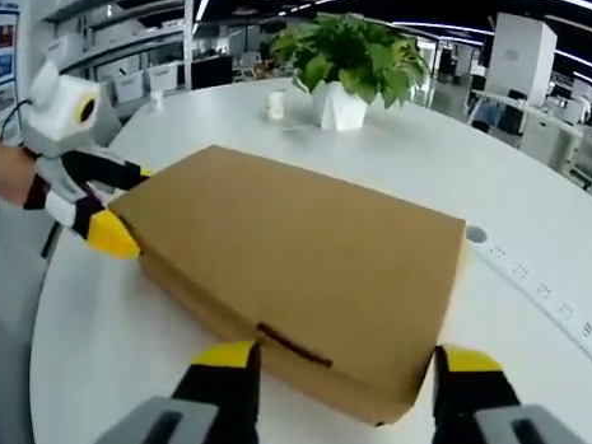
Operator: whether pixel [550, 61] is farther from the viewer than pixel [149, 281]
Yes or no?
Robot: yes
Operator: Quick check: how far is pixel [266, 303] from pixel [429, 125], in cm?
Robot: 82.7 cm
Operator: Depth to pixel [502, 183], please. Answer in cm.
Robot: 42.6 cm
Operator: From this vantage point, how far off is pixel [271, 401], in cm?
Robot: 16.6 cm
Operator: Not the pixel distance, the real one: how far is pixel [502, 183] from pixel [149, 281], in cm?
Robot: 62.1 cm
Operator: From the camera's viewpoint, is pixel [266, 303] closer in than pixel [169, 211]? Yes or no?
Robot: yes
